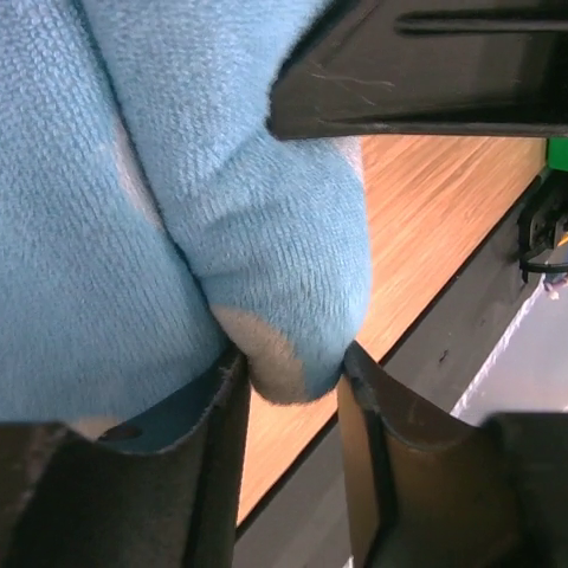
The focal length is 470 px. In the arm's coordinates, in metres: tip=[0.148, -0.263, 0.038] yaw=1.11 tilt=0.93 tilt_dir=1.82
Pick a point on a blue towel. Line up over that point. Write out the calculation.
Blue towel: at (123, 224)
Where the gripper would land: (238, 318)
Gap right in the image ≈ -0.050 m
Gap up in the image ≈ 0.045 m
Image right, in the arm's axes = (cos(yaw), sin(yaw)) = (cos(1.11), sin(1.11)) = (0.445, 0.896)
Image up, in the arm's axes = (-sin(yaw), cos(yaw)) = (-0.896, 0.445)
Move = gap right × image right + gap up × image up = -0.050 × (0.445, 0.896) + 0.045 × (-0.896, 0.445) = (-0.063, -0.025) m
New position = tip + move = (0.148, -0.263) + (-0.063, -0.025) = (0.085, -0.288) m
Distance to move = √((-0.063)² + (-0.025)²) = 0.068 m
Already lined up (within 0.02 m)? 0.068 ≥ 0.02, so no
